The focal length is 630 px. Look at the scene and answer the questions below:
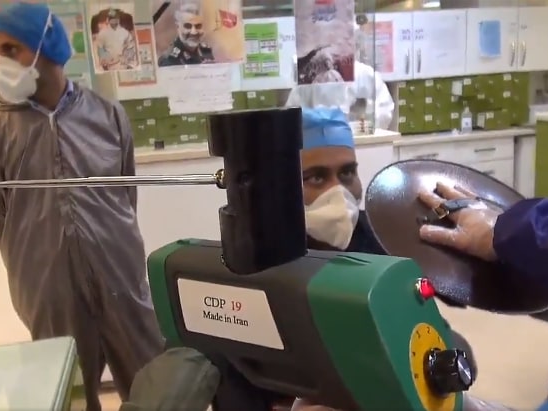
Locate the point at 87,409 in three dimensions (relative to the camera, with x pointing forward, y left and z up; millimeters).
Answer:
(1807, 535, -585)

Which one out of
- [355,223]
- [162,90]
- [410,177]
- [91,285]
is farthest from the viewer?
[162,90]

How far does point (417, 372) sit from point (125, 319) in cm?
141

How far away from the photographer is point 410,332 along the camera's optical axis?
432 mm

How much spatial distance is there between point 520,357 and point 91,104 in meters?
1.90

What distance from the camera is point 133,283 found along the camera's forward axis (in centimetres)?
176

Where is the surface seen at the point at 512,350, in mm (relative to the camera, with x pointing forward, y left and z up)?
(2592, -966, -587)

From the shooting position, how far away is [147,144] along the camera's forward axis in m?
2.36

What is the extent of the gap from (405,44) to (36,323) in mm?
2874

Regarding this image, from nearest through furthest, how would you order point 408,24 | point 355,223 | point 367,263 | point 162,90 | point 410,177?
point 367,263, point 410,177, point 355,223, point 162,90, point 408,24

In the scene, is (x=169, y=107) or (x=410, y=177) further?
(x=169, y=107)

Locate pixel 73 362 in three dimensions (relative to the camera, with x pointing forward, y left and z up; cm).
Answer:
(90, 29, -22)

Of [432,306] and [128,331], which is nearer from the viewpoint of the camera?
[432,306]

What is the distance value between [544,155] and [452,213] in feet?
10.5

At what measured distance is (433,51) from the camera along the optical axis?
3884mm

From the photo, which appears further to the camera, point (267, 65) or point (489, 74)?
point (489, 74)

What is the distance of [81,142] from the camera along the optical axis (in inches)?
64.4

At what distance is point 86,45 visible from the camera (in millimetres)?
2233

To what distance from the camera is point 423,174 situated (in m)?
0.82

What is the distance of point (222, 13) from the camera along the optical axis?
230 centimetres

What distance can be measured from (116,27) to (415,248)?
1829 millimetres

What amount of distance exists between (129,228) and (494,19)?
307 cm

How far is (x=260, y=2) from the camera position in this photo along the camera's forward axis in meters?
2.36
